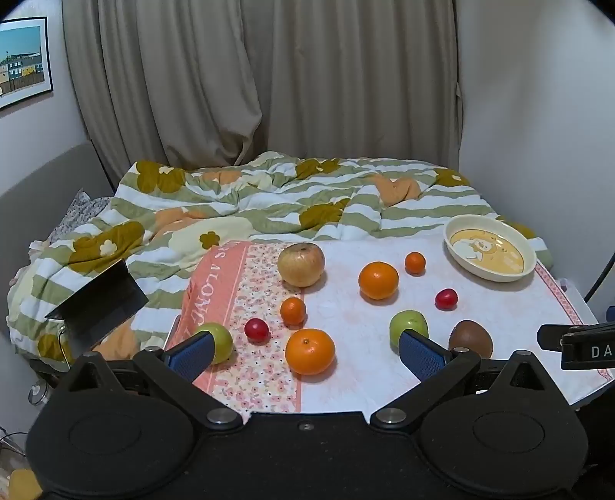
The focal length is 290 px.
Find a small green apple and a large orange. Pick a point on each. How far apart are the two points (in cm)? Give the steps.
Small green apple: pixel (223, 339), depth ~ 34.0 cm
Large orange: pixel (310, 349), depth ~ 31.8 cm
Gap in the image plane ~ 10.9 cm
Depth gap = 34.0 - 31.8 = 2.2 cm
Total distance = sqrt(gap in the image plane**2 + depth gap**2) = sqrt(10.9**2 + 2.2**2) = 11.1 cm
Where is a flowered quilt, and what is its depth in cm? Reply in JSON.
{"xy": [165, 215], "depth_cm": 99.2}
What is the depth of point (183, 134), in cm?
132.9
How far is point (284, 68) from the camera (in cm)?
121.2
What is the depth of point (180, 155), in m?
1.393
